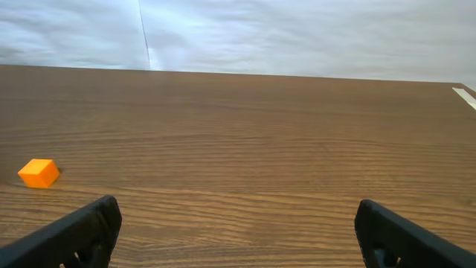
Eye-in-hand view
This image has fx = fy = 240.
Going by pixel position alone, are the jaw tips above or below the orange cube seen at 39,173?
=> The jaw tips appear below the orange cube seen at 39,173 in the image.
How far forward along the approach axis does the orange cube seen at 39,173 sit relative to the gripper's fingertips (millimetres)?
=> Ignoring sideways offset, the orange cube seen at 39,173 is ahead of the fingertips along the tool axis by 165 millimetres.
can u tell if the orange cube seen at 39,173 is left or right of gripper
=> Horizontally, the orange cube seen at 39,173 is offset from the gripper to the left.
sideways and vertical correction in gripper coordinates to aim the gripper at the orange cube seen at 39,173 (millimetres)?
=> The alignment correction needed for the orange cube seen at 39,173 in gripper coordinates is 249 millimetres left and 109 millimetres down.
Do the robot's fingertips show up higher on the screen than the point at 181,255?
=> Yes.
